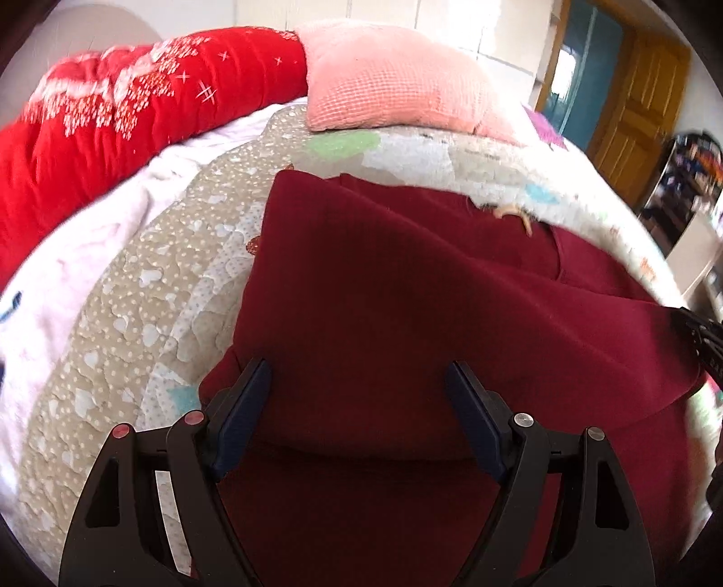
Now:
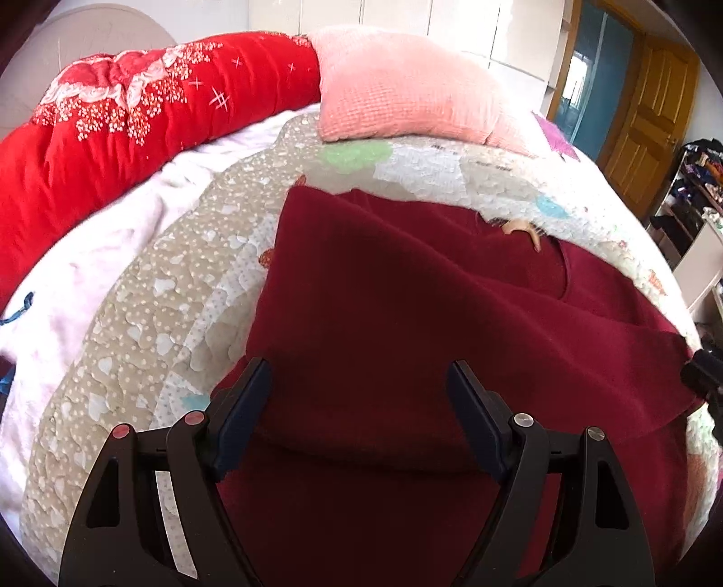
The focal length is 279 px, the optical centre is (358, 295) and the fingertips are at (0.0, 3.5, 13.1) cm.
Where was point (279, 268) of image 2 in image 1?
[268, 256]
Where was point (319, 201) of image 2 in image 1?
[308, 185]
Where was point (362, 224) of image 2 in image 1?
[354, 208]
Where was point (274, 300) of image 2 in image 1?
[264, 289]
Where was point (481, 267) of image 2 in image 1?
[475, 250]
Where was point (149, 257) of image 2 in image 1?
[135, 249]
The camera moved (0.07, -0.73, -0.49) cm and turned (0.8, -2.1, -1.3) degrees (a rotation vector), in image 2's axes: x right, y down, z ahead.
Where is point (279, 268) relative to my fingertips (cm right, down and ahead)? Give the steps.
Same point in image 1: (268, 256)
Lens distortion: too large to triangulate
Estimated depth ≈ 15.2 cm
Right of the camera = (x - centre x) · depth / focal length = (279 - 358) · 15.2 / 279 = -4.3 cm
Down from the camera = (y - centre y) · depth / focal length = (268 - 295) · 15.2 / 279 = -1.5 cm
Offset = (right, down, depth) - fingertips = (-4.3, -1.5, 15.2) - (0.0, 3.5, 13.1) = (-4.3, -5.0, 2.1) cm
If I closed now, would that point be between the fingertips? no
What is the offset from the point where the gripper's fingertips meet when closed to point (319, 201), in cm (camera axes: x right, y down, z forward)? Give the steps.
Same point in image 1: (308, 185)
Lens distortion: too large to triangulate
Estimated depth ≈ 16.4 cm
Right of the camera ≈ -2.4 cm
Down from the camera ≈ -5.8 cm
Offset = (right, down, depth) - fingertips = (-2.4, -5.8, 16.4) - (0.0, 3.5, 13.1) = (-2.4, -9.3, 3.3) cm
If I closed now, would that point be between the fingertips? no
